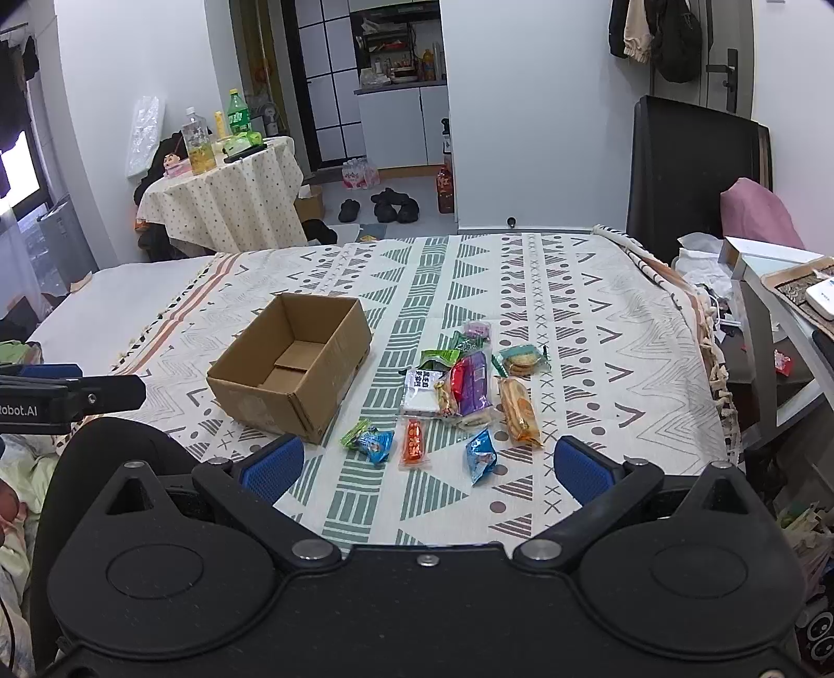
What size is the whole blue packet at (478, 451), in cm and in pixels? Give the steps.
Actual size ≈ 4.6 cm
Opposite edges: (474, 436), (486, 474)
Size in the image = √((486 − 474)² + (474 − 436)²) = 40 px
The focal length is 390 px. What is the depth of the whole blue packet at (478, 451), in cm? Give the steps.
Distance from the camera = focal length × actual size ÷ size in the image = 390 × 4.6 ÷ 40 = 44.8 cm
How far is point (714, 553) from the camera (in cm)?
4.4
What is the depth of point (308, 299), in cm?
58.9
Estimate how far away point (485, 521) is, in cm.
38.9
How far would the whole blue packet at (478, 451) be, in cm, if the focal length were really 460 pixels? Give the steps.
Distance from the camera = focal length × actual size ÷ size in the image = 460 × 4.6 ÷ 40 = 52.9 cm
